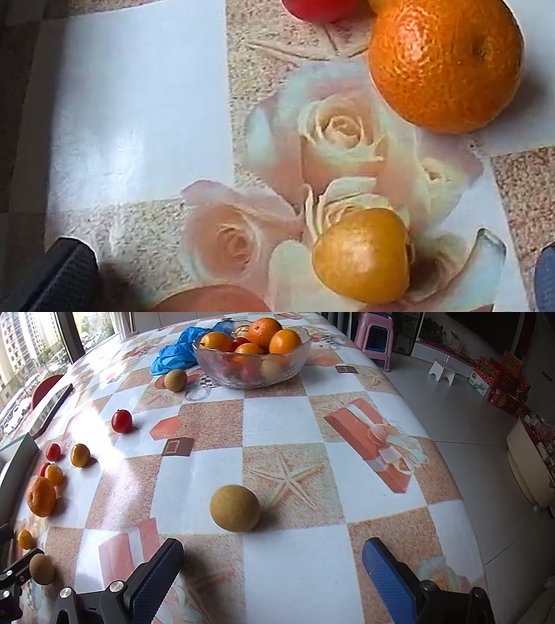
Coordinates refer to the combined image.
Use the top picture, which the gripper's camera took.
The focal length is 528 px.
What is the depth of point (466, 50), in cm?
11.0
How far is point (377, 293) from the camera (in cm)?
10.1
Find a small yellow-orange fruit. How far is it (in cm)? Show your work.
Location: (362, 255)
Opposite edges: (313, 255), (412, 255)
Size in the image = 412 - 313 = 99 px
Real size ~ 2.0 cm
Depth = focal length * real size / size in the image = 528 * 2.0 / 99 = 10.7 cm
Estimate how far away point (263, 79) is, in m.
0.14
